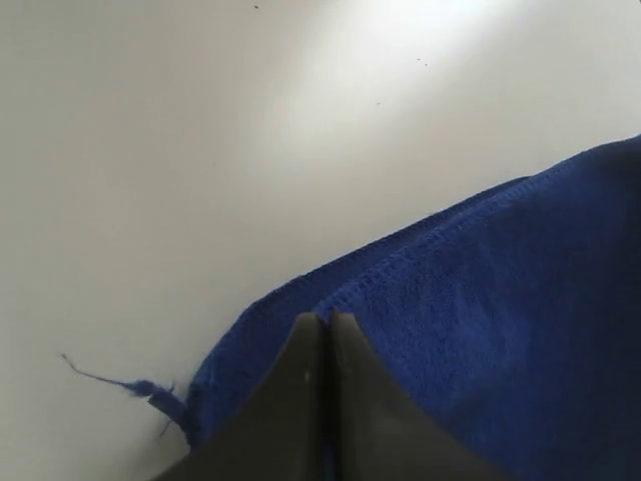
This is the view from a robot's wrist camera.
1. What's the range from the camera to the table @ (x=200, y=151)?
27.9cm
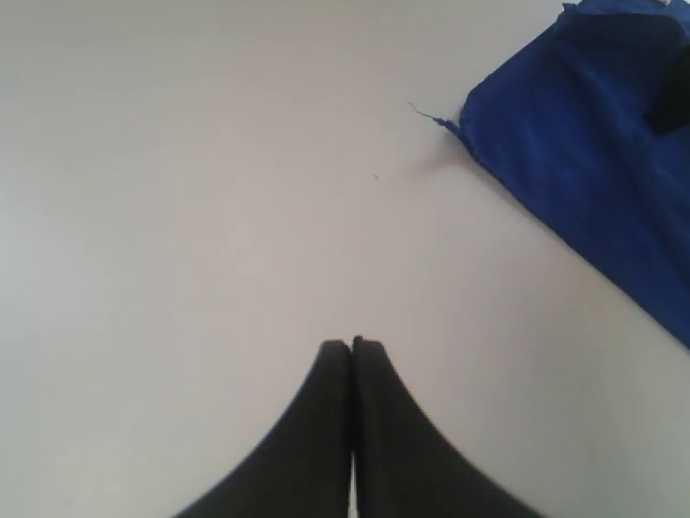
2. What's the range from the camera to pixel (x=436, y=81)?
46.5cm
